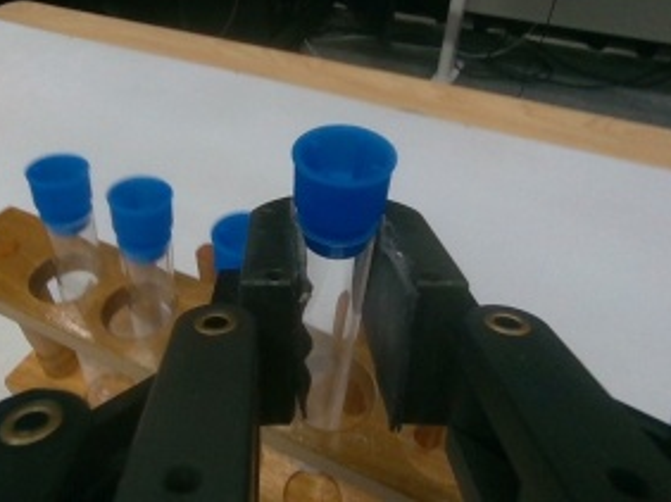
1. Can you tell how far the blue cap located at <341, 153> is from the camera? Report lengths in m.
0.08
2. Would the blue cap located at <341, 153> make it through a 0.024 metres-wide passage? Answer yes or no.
yes
